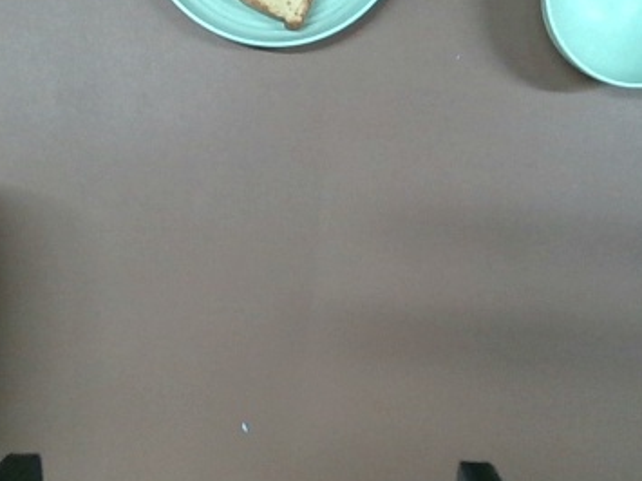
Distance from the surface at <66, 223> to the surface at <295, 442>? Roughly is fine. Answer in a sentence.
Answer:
Going straight from the surface at <295, 442> to the surface at <66, 223> covers 26 cm.
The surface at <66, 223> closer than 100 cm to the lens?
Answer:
Yes.
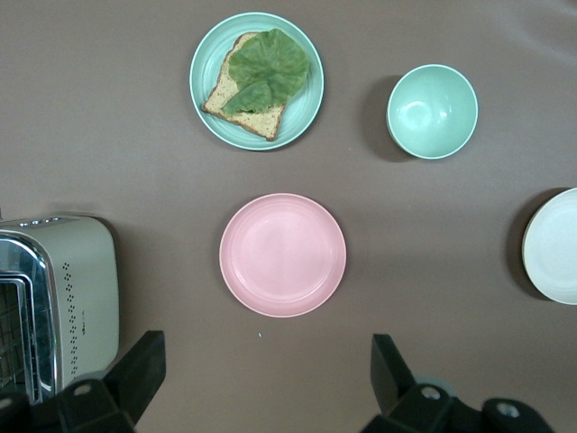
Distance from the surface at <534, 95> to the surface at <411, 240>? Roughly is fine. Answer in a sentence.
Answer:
Going straight from the surface at <411, 240> to the surface at <534, 95> covers 31 cm.
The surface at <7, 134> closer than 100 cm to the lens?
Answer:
Yes.
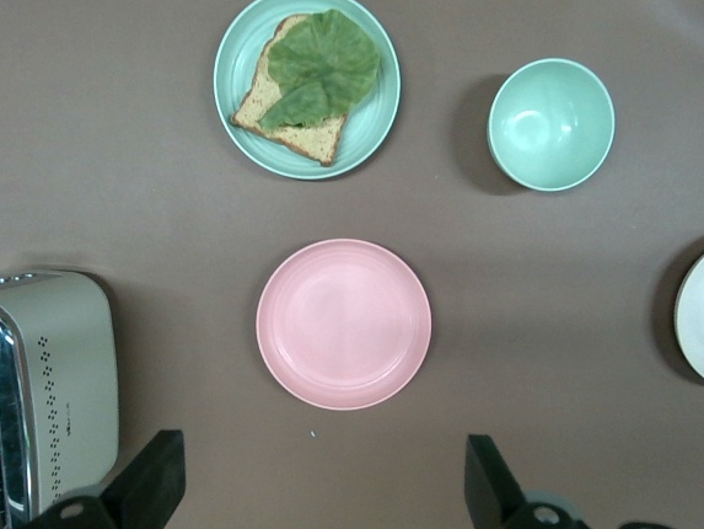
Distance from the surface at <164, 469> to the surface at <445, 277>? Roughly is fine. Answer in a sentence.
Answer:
Going straight from the surface at <445, 277> to the surface at <164, 469> covers 46 cm.
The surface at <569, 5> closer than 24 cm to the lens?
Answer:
No.
